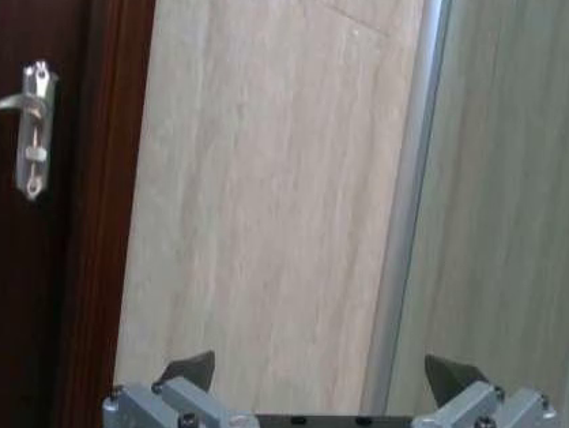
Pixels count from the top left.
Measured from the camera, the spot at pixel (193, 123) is 635 millimetres away.
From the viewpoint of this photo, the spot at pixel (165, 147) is 621 millimetres away.
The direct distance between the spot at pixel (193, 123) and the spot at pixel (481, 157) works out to 477 millimetres.
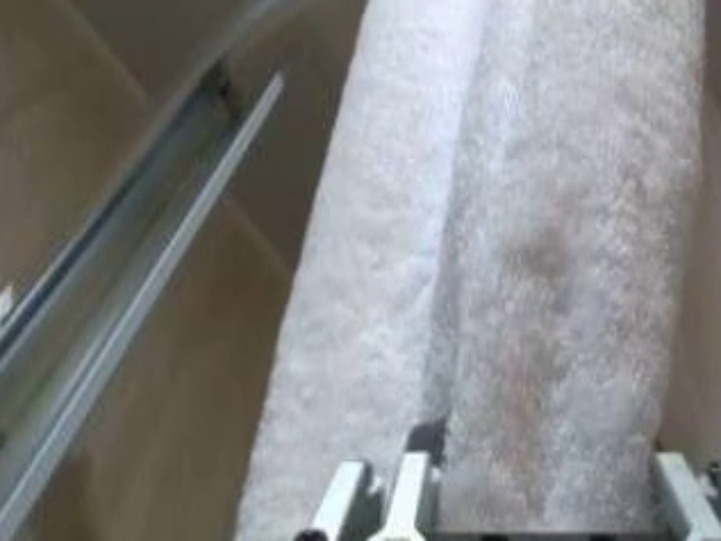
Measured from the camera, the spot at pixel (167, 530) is 901 millimetres away.
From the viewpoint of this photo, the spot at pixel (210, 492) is 955 millimetres away.
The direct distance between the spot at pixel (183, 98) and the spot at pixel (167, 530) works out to 439 millimetres.
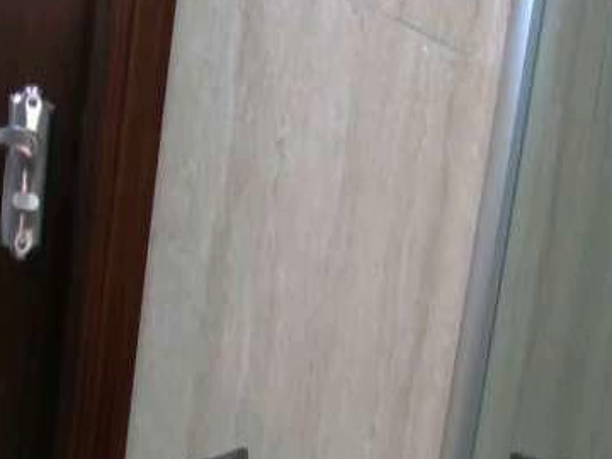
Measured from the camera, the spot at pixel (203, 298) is 647 millimetres away.
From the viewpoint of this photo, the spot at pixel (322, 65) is 691 millimetres away.
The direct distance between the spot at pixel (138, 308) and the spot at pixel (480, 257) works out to 485 millimetres.
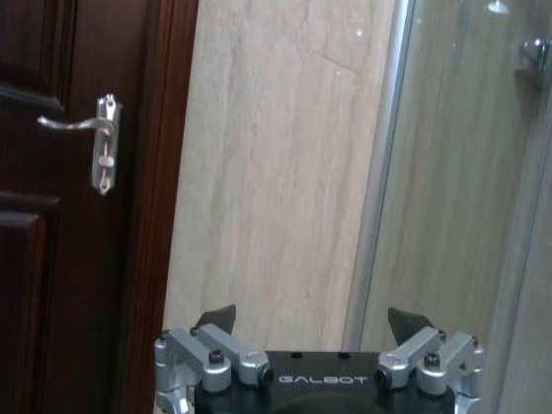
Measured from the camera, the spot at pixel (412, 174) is 738 millimetres away.
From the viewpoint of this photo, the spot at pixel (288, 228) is 732 millimetres away.
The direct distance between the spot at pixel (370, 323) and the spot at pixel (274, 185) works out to 362 millimetres.
